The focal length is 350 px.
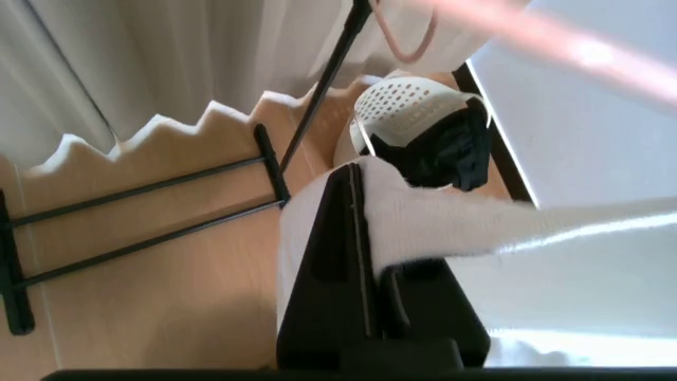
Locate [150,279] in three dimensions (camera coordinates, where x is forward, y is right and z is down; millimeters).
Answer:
(981, -529, 255)

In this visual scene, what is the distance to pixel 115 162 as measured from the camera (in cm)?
105.5

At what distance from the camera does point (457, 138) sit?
1003 mm

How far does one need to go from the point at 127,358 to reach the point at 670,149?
1.74 m

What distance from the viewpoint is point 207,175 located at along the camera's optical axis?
1.12m

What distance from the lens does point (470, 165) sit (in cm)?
100.9

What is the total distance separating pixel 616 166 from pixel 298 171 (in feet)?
3.86

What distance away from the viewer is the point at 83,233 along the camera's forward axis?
3.164ft

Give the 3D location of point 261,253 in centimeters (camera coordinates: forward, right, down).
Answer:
(109.9, -23.4, 19.9)

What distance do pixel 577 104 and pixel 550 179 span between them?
35.1 cm

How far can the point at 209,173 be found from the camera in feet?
3.66

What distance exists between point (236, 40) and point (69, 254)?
738 millimetres

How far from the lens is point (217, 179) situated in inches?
44.64

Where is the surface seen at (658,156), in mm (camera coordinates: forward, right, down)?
(1127, 1076, -117)

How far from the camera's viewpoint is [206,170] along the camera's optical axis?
3.641ft

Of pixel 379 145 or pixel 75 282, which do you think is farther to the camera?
pixel 379 145

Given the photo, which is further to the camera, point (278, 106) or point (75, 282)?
point (278, 106)

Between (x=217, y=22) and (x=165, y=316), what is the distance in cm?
78.7

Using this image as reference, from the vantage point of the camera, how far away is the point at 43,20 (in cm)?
60.0

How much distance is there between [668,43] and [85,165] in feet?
5.99
